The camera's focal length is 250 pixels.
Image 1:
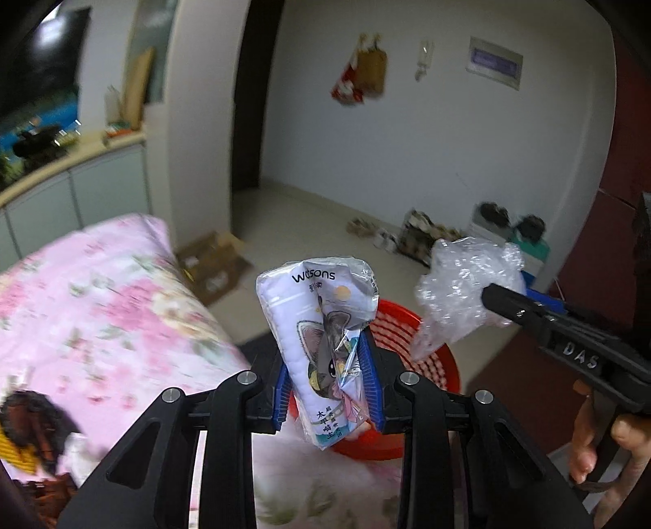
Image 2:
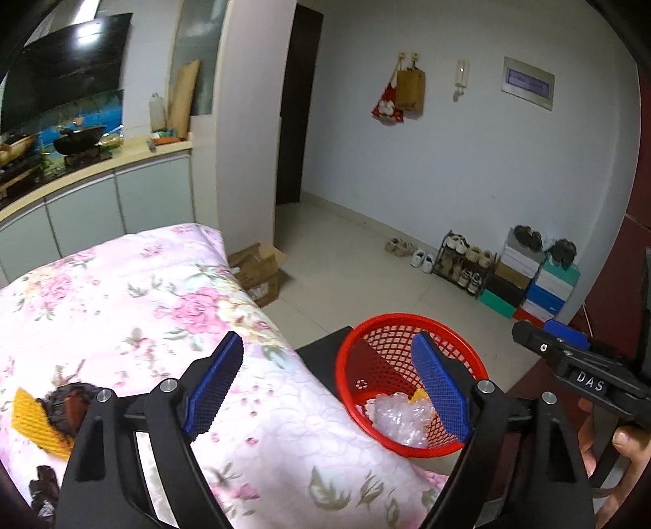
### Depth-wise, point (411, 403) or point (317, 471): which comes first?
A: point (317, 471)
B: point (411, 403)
A

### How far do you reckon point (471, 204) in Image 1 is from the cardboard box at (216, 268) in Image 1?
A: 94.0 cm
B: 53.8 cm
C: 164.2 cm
C

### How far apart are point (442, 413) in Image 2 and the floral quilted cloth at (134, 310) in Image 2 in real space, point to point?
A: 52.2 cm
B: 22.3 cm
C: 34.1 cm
C

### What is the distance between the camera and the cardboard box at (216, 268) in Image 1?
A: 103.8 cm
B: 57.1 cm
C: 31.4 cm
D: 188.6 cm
A

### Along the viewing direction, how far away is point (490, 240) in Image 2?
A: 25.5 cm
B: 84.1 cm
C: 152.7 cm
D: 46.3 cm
C

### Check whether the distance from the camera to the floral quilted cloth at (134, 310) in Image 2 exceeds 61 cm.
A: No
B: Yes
A

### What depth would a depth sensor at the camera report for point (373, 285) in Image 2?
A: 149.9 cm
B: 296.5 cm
A

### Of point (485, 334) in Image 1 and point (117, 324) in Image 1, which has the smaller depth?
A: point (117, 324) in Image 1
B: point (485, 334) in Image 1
A

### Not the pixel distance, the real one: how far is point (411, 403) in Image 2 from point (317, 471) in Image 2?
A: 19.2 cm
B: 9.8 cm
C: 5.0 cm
A

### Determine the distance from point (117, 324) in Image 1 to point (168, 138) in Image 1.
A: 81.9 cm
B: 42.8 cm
A

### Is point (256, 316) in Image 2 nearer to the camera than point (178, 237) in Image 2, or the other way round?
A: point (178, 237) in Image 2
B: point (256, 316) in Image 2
B

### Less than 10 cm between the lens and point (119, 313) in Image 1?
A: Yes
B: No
B

